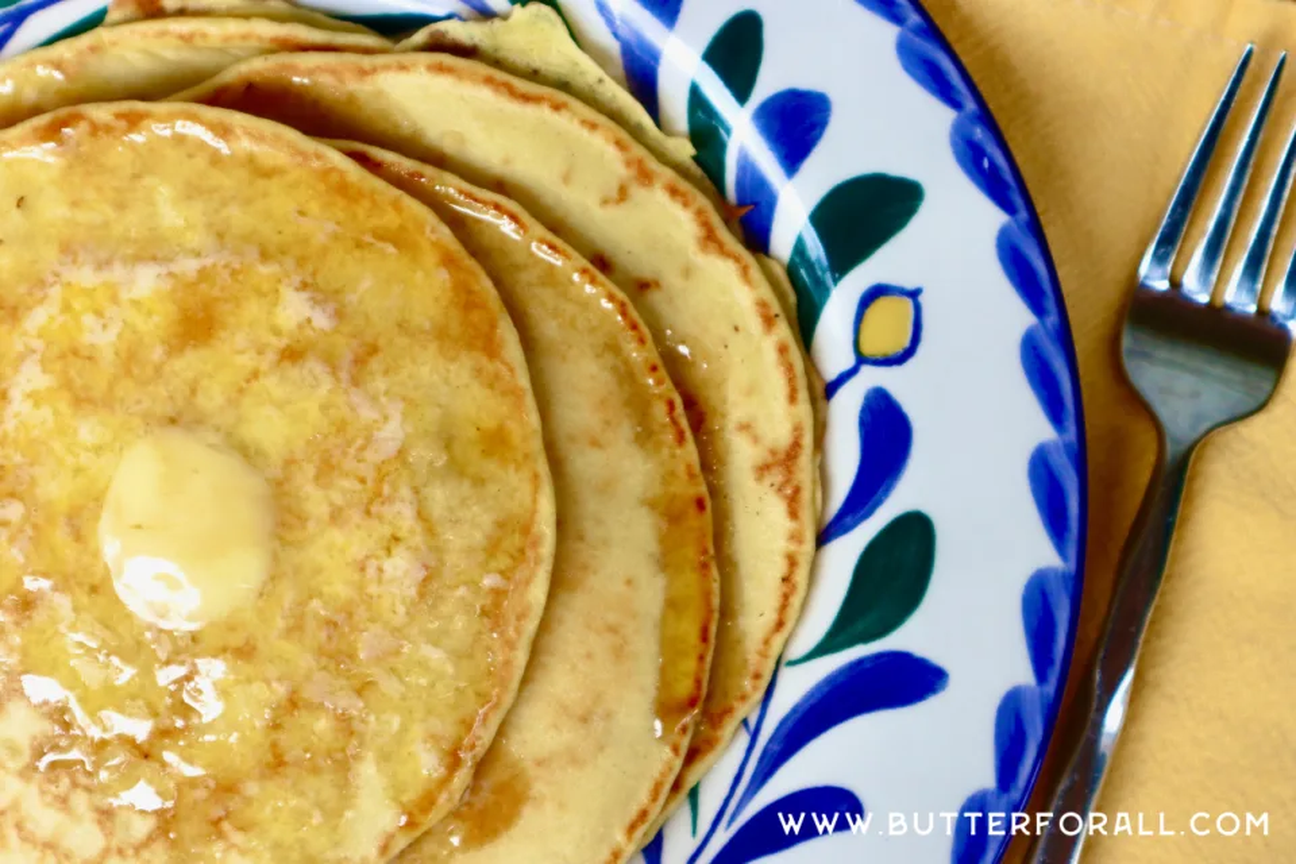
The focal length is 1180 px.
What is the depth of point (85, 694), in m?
0.172
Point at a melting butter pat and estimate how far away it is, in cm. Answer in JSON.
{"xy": [185, 531], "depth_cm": 16.6}
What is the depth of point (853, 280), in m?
0.182
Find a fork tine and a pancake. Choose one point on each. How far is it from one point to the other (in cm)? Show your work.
Fork tine: at (1229, 201), depth: about 18.7 cm
Pancake: at (652, 270), depth: about 18.2 cm
Difference across the image: about 9.2 cm
Depth difference = 18.7 - 18.2 = 0.5 cm
Total distance = sqrt(difference across the image^2 + depth difference^2) = sqrt(9.2^2 + 0.5^2) = 9.2 cm
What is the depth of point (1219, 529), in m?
0.187
